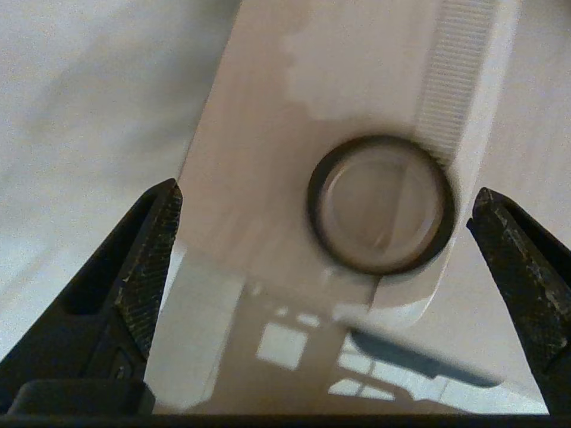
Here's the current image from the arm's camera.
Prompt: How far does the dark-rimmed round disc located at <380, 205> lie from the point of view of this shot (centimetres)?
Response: 15.5 centimetres

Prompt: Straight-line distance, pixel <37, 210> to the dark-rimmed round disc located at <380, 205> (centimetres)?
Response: 13.9 centimetres

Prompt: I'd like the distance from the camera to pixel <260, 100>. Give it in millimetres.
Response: 158 millimetres

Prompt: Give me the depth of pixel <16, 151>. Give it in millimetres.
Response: 138 millimetres

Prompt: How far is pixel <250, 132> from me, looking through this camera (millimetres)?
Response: 160 millimetres

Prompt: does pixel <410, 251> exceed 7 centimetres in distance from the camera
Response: Yep

